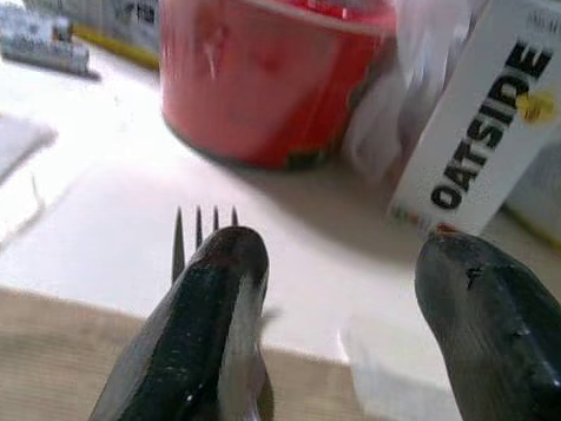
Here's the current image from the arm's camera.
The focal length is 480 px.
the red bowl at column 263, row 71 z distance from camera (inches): 8.4
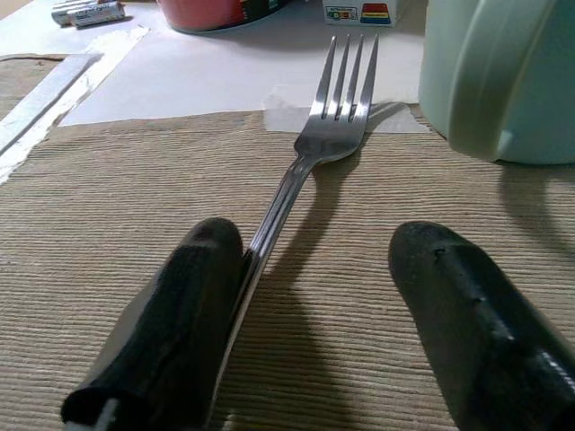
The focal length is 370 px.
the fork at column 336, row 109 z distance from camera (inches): 6.3
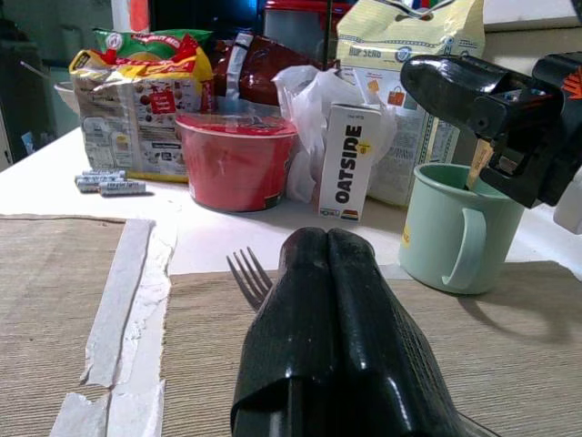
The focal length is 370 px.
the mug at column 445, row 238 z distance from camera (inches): 10.4
